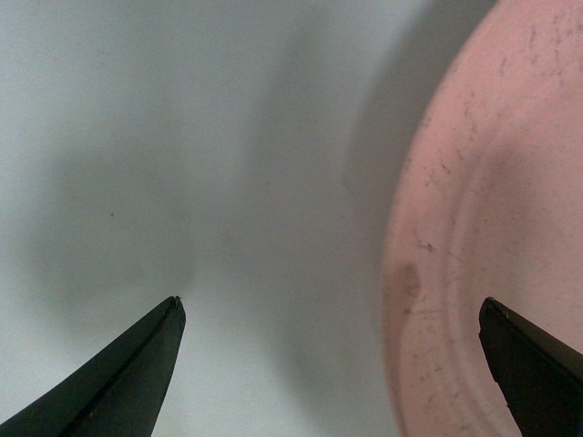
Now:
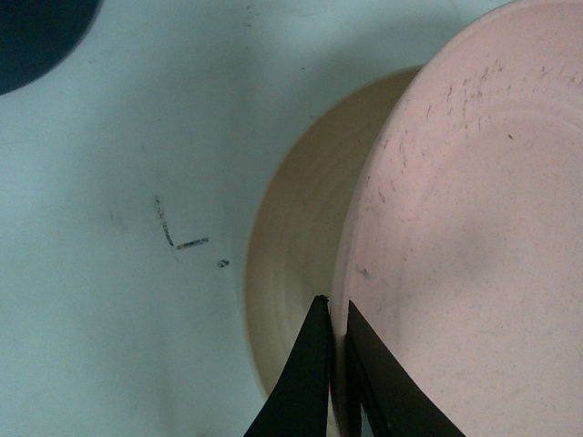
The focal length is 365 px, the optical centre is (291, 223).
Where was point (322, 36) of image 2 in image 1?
out of view
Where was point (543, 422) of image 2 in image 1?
out of view
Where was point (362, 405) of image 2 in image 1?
on the gripper
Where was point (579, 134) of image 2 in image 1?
out of view
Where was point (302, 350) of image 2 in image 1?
on the gripper
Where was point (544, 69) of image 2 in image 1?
out of view
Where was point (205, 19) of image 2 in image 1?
out of view
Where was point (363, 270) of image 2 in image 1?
moved
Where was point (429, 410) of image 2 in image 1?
on the gripper
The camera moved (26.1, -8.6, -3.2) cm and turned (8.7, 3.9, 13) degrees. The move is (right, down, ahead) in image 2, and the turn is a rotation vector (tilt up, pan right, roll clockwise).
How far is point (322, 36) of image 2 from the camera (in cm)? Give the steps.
In image 1: out of view, so can't triangulate
Depth by eye ≈ 19.6 cm
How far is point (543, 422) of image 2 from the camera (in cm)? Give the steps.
In image 1: out of view, so can't triangulate
Depth by eye ≈ 14.5 cm
